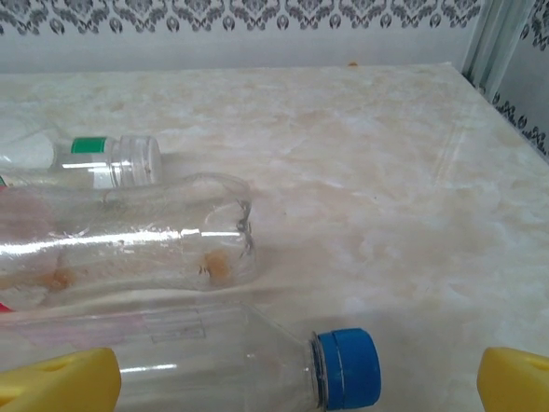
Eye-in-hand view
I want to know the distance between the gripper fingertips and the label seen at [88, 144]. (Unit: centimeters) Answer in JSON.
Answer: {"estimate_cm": 20.2}
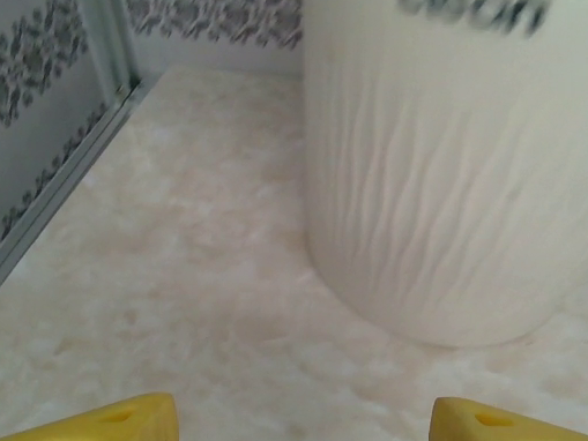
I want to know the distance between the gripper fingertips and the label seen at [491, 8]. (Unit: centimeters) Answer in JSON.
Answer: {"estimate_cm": 14.4}
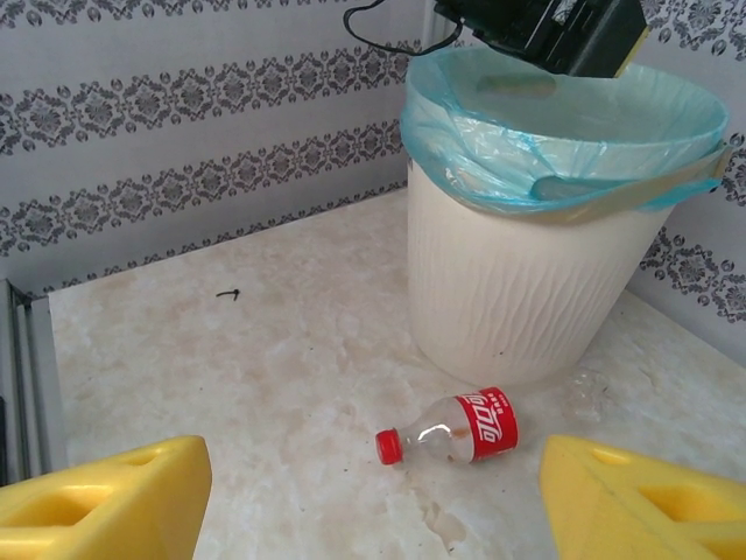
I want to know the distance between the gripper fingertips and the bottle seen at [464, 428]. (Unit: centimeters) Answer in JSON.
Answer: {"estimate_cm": 34.6}
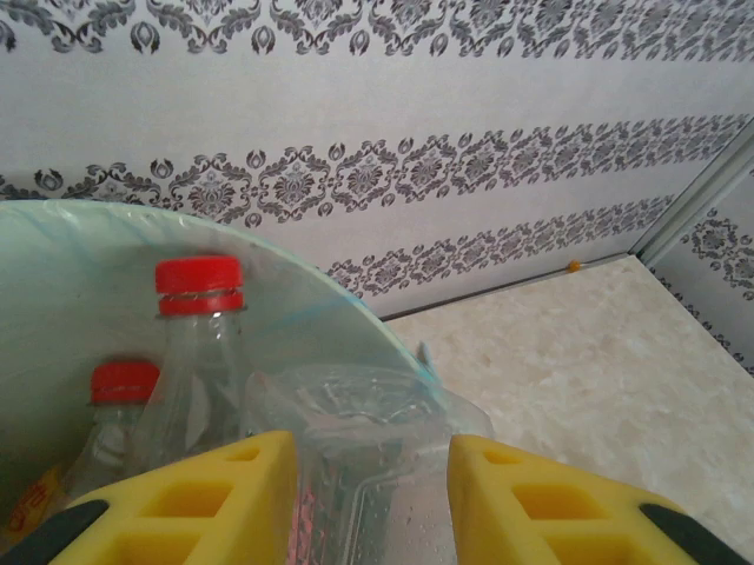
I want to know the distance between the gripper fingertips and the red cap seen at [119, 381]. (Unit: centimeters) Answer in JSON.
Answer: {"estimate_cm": 17.0}
